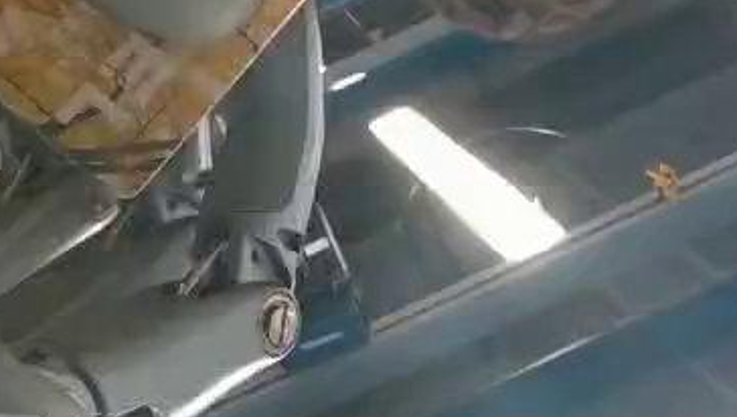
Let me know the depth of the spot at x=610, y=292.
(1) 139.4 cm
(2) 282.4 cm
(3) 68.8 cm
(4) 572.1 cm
2
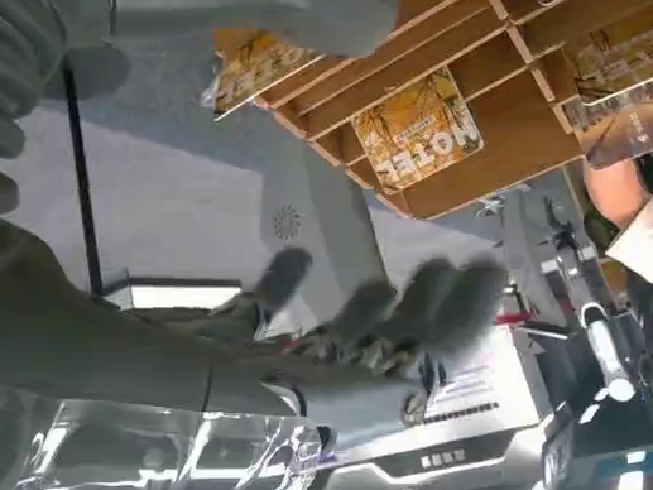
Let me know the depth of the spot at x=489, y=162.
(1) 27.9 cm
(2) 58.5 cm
1
